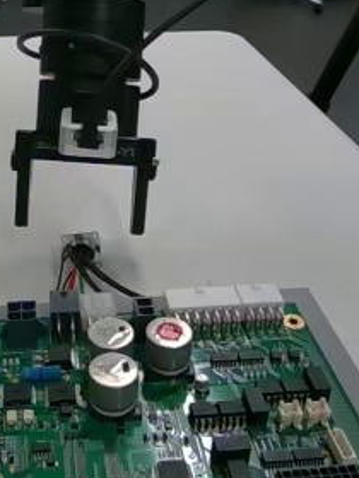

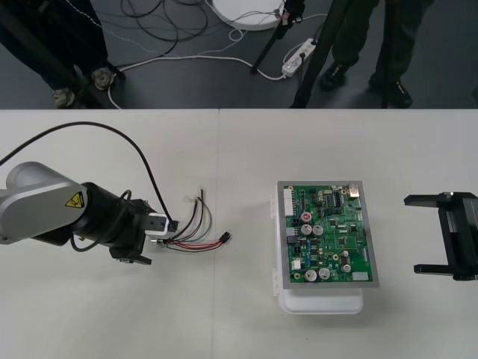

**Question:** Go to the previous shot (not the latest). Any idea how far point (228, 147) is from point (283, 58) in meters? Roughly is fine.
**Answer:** 2.99

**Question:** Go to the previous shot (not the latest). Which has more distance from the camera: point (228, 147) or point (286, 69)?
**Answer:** point (286, 69)

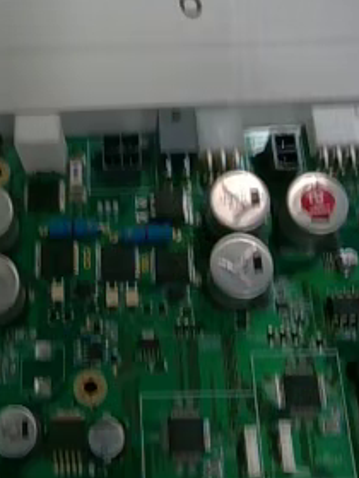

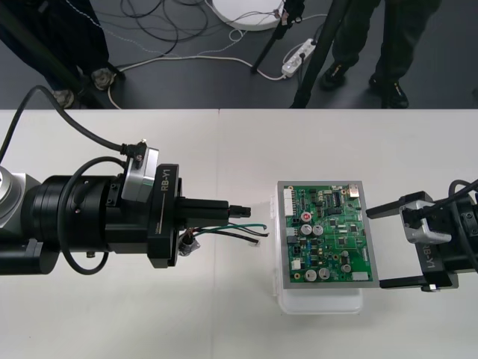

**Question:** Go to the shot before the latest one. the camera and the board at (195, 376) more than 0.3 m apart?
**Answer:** No

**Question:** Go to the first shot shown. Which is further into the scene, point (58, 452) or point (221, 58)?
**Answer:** point (221, 58)

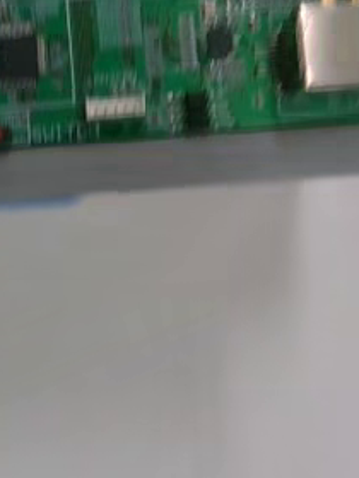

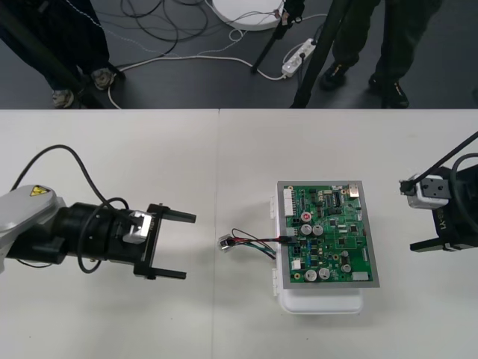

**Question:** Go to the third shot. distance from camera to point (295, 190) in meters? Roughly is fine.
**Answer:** 0.20

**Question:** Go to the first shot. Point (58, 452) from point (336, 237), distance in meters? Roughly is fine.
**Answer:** 0.46

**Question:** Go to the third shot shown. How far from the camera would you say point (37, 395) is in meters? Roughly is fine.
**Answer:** 0.20

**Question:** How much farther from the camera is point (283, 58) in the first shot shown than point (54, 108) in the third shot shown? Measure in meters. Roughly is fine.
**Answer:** 3.25

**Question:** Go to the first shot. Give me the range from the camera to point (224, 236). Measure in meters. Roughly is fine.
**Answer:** 0.63

